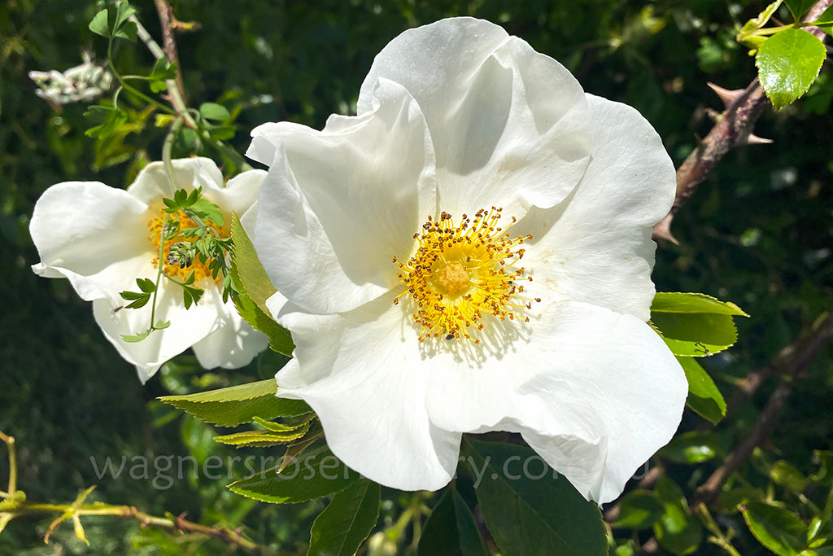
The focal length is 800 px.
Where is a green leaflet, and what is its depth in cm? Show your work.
Position in the image: (239, 404)
Opposite edges: (159, 400), (306, 404)
Apparent span = sqrt((306 - 159)^2 + (404 - 400)^2) = 147 px
Real span ≈ 2.7 cm
Distance from the camera = focal length * real span / apparent span = 800 * 2.7 / 147 = 14.7 cm
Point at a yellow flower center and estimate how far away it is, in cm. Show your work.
Position in the image: (464, 275)
Opposite edges: (418, 323), (515, 218)
Apparent span = sqrt((515 - 418)^2 + (323 - 218)^2) = 143 px
Real span ≈ 3.1 cm
Distance from the camera = focal length * real span / apparent span = 800 * 3.1 / 143 = 17.3 cm
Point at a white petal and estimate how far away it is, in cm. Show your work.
Position in the image: (571, 394)
Opposite edges: (429, 384), (684, 402)
Apparent span = sqrt((684 - 429)^2 + (402 - 384)^2) = 256 px
Real span ≈ 4.7 cm
Distance from the camera = focal length * real span / apparent span = 800 * 4.7 / 256 = 14.7 cm
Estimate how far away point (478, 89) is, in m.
0.153
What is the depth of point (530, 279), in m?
0.167
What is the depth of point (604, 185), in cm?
15.5
